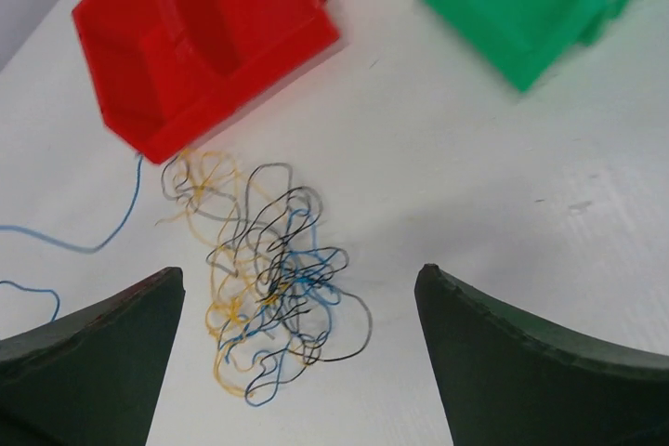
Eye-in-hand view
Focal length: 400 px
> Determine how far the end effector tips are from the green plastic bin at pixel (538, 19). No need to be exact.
28 centimetres
